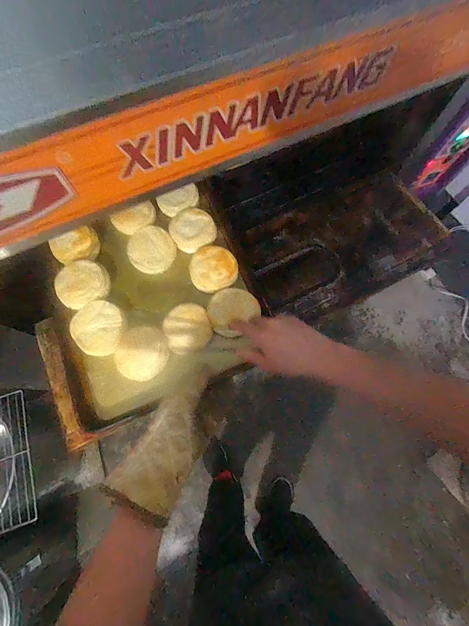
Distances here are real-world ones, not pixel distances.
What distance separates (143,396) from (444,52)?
2.456 feet

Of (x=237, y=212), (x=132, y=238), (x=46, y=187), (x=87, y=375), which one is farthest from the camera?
(x=237, y=212)

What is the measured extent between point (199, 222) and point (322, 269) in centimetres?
29.3

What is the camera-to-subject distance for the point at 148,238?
60.1 cm

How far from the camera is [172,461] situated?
40.7cm

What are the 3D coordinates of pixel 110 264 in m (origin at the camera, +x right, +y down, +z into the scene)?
(-0.286, -0.113, 0.633)

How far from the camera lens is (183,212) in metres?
0.61

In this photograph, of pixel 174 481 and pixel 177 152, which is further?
pixel 174 481

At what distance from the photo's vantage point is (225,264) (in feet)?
1.87

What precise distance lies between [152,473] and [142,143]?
0.42 m

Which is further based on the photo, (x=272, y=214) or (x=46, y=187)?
(x=272, y=214)

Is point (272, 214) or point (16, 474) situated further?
point (16, 474)

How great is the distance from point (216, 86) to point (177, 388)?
413 millimetres

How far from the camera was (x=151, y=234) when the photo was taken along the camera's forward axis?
601 mm

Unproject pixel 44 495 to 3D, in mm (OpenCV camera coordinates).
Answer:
(-614, 590, 885)

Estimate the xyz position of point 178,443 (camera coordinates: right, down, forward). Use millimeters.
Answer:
(-86, 201, 421)

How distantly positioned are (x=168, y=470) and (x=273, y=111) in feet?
1.62

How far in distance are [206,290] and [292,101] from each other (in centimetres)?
34.3

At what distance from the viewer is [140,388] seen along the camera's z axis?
1.812 feet

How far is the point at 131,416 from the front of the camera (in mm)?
540

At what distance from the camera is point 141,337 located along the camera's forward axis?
52.6 cm

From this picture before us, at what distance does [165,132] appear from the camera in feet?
0.92

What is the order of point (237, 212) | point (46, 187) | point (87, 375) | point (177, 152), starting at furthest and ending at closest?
1. point (237, 212)
2. point (87, 375)
3. point (177, 152)
4. point (46, 187)
